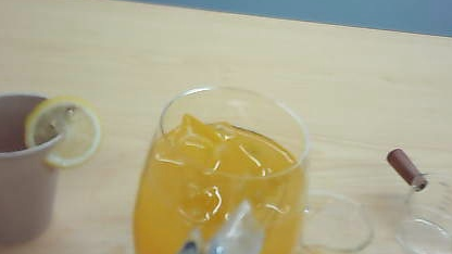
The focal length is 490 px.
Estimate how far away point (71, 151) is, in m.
0.347
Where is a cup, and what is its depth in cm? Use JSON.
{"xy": [11, 182], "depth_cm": 33.5}
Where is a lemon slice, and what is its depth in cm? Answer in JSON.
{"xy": [68, 117], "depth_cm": 35.3}
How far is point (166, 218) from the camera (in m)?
0.196
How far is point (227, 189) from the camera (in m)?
0.190
